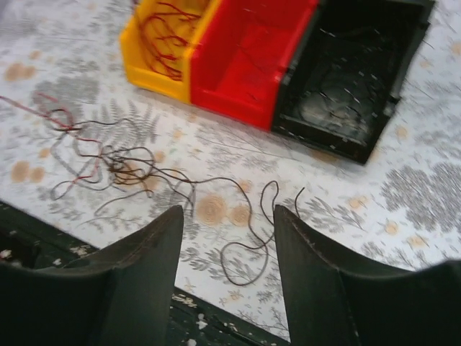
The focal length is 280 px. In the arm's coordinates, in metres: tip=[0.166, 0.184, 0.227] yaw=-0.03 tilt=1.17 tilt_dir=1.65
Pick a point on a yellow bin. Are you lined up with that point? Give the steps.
Yellow bin: pixel (135, 53)
Spot straight below the gripper: (275, 238)
Gap right in the picture ≈ -0.187 m
Gap up in the picture ≈ 0.266 m
Picture right, in the arm's axes = (cos(yaw), sin(yaw)) = (cos(-0.03), sin(-0.03)) = (1.000, -0.030)
Picture up, in the arm's axes = (-sin(yaw), cos(yaw)) = (0.030, 1.000)
Move = gap right · picture right + gap up · picture up = -0.187 · (1.000, -0.030) + 0.266 · (0.030, 1.000) = (-0.179, 0.272) m
Target = tip + move = (0.166, 0.184) + (-0.179, 0.272) = (-0.013, 0.456) m
Length of the move = √((-0.179)² + 0.272²) = 0.326 m
Lined up (within 0.02 m)? 0.326 ≥ 0.02, so no
